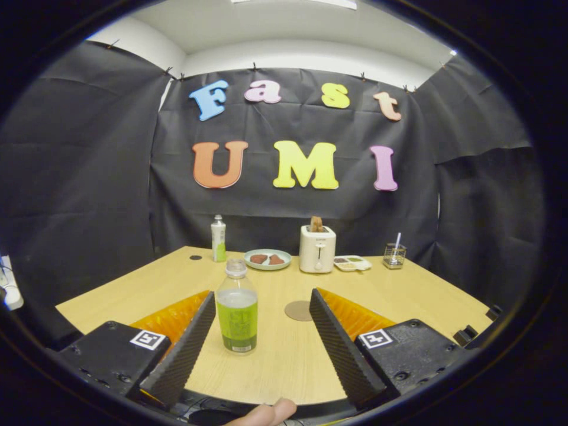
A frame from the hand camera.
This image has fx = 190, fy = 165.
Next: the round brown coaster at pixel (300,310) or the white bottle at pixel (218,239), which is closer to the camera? round brown coaster
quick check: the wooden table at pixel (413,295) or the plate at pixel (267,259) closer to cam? wooden table
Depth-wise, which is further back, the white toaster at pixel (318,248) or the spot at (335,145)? spot at (335,145)
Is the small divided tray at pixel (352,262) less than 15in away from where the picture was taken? No
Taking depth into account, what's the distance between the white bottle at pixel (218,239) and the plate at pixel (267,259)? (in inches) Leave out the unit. 9.1
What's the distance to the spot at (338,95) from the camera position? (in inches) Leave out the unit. 38.2
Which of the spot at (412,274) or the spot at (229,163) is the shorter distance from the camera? spot at (412,274)
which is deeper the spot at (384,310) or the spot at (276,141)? spot at (276,141)
